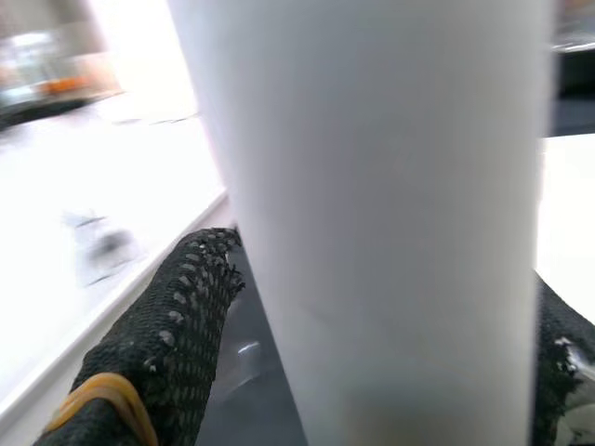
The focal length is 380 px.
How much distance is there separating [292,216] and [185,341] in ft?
0.099

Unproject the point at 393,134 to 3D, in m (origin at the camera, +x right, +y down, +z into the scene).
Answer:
(0.011, -0.009, 0.040)

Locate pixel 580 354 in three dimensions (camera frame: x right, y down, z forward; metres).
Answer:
(0.040, 0.019, 0.052)

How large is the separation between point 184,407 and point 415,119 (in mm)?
52

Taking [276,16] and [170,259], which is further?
[170,259]

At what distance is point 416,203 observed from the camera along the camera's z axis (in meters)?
0.044

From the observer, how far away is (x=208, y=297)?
7.1 cm

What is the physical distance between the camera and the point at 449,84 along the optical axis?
0.038 meters

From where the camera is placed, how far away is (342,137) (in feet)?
0.133

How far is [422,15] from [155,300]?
0.056 metres

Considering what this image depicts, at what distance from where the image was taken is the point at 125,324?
62 millimetres

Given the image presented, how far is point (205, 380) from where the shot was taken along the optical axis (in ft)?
0.204

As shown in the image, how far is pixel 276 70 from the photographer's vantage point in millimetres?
39

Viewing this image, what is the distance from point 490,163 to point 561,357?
0.108ft

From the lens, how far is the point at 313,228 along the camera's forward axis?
47mm

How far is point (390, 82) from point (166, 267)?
0.057 meters

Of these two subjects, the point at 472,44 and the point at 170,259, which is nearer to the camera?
the point at 472,44

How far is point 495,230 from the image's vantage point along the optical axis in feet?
0.153

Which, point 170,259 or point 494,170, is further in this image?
point 170,259

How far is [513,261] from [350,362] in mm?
27

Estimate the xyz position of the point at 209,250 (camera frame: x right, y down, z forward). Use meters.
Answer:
(-0.018, 0.007, 0.078)
